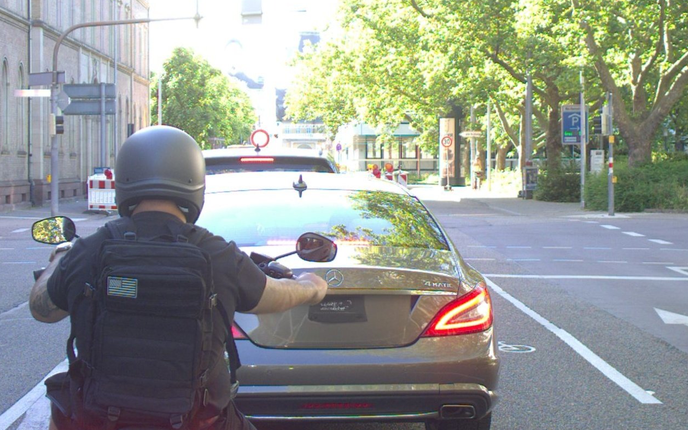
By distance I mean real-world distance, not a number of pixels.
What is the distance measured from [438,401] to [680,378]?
521 centimetres

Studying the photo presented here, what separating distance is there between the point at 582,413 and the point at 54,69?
167 feet

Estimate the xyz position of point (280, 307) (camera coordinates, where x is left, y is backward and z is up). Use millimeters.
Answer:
(179, -5330, -262)

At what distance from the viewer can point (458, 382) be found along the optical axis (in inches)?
339

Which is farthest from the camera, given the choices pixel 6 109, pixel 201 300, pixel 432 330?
pixel 6 109

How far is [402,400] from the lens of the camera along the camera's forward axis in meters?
8.49

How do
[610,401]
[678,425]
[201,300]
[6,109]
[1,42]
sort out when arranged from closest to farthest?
[201,300], [678,425], [610,401], [1,42], [6,109]

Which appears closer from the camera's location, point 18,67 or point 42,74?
point 18,67

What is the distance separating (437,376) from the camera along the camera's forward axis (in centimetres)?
856

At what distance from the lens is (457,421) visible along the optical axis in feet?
28.9

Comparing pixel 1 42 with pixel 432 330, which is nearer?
pixel 432 330

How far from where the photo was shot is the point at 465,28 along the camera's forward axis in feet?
242

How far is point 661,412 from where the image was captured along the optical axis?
11.4 metres

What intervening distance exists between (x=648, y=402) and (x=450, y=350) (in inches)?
145

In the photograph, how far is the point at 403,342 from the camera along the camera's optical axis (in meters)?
8.64

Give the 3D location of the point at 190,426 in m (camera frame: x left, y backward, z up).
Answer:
(0.40, -4.89, -0.55)

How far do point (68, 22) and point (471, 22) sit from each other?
15.7m

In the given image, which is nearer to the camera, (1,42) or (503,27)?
(1,42)

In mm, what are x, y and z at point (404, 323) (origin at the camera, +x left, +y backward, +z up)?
(-278, -8582, -490)

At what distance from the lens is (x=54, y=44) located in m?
60.6

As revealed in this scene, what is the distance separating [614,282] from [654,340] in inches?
312

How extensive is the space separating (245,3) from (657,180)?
1342 cm

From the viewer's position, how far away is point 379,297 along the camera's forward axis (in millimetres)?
8646
